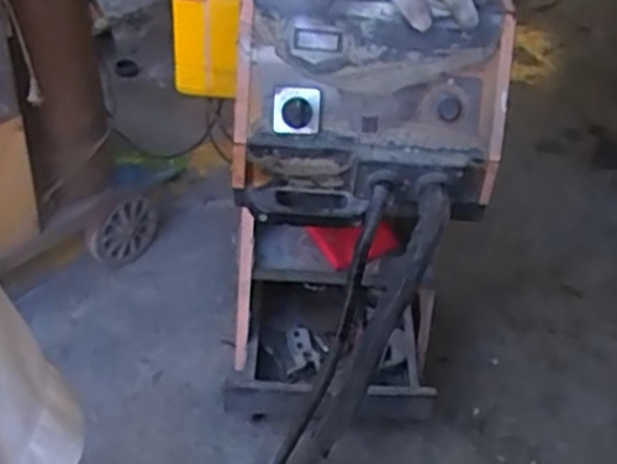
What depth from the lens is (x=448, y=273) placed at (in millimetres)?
1735

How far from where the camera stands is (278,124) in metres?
1.04

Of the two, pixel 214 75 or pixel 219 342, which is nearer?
pixel 214 75

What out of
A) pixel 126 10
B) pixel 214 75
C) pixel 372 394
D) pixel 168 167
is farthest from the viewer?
pixel 126 10

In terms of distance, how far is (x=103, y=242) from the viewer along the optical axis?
1701 mm

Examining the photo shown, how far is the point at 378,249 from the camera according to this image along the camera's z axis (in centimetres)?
140.2

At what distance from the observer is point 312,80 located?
1.03 metres

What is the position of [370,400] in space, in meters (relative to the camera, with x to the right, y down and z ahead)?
(0.115, 0.310, 1.421)

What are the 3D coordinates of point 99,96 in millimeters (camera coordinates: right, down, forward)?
(-449, -292, 1710)

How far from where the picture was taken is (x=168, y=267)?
1.80 m

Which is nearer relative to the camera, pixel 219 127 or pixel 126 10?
pixel 219 127

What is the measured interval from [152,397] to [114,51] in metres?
1.22

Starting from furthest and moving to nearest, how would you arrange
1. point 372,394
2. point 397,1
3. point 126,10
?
point 126,10
point 372,394
point 397,1

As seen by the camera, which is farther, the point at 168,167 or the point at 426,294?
the point at 168,167

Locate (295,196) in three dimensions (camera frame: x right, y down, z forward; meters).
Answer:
(-0.018, -0.050, 1.111)

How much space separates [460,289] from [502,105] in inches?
29.88

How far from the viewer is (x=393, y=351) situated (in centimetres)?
151.1

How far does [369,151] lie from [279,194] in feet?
0.47

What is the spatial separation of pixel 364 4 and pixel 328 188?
258 millimetres

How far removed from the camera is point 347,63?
3.391 feet

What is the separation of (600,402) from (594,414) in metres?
0.03

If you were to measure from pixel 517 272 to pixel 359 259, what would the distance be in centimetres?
83.2

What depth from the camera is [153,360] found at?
162.5 cm
